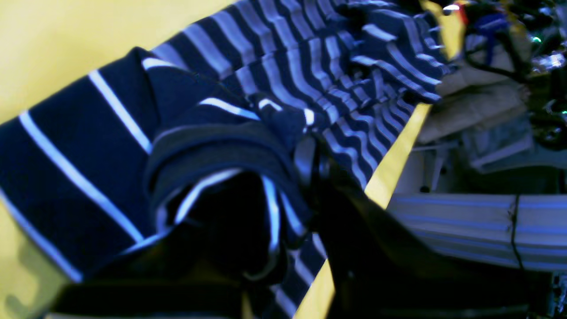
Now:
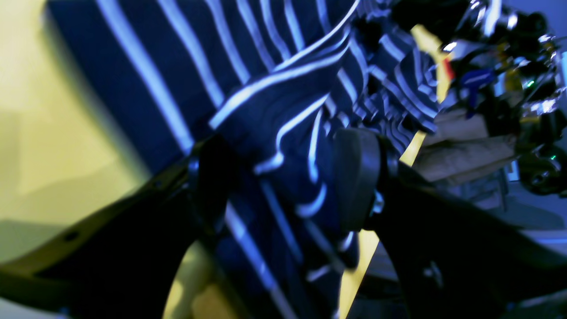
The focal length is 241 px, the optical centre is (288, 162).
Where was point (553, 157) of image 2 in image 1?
[564, 112]
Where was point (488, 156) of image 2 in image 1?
[517, 97]
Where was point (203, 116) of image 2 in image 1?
hidden
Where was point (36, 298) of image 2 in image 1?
on the gripper
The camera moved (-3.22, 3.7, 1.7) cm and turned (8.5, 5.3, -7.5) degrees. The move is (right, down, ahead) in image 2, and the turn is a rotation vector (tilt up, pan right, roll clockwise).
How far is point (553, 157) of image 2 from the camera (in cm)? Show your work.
Same point in image 1: (564, 112)
Lens distortion: too large to triangulate
Depth by eye ≈ 34.5 cm
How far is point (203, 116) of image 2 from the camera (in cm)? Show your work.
Same point in image 1: hidden, so can't triangulate
Depth by eye ≈ 13.8 cm
